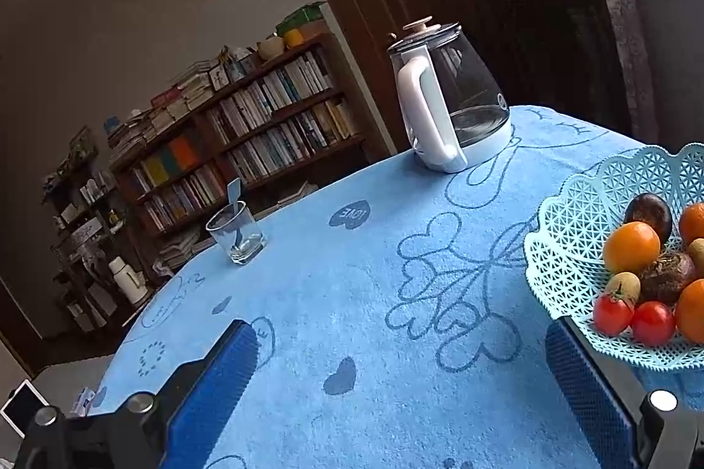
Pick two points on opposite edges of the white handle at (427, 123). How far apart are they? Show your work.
Actual size ~ 13.0 cm
Edge pixels: (407, 61), (441, 165)
Size in the image = sqrt((441 - 407)**2 + (165 - 61)**2) = 109 px
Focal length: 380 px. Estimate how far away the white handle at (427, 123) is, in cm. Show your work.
Depth = focal length * actual size / size in the image = 380 * 13.0 / 109 = 45.3 cm
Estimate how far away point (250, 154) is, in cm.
189.8
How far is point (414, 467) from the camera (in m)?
0.192
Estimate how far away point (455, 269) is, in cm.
33.6
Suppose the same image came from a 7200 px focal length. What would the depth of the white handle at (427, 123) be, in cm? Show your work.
Depth = focal length * actual size / size in the image = 7200 * 13.0 / 109 = 858.7 cm
